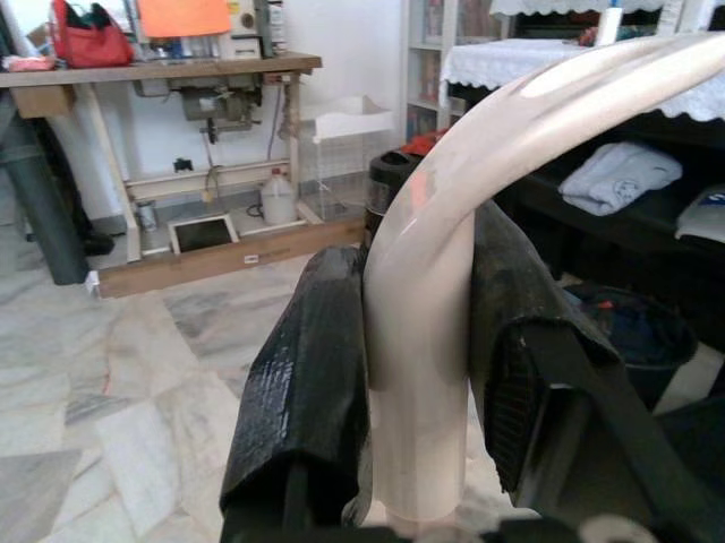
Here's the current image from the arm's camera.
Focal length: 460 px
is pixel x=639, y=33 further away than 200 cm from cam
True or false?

false

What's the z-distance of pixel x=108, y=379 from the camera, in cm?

121.2 cm

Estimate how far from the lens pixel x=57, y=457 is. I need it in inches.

39.5 in

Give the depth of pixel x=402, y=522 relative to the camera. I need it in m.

0.098 m

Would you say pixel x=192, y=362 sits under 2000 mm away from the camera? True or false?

true

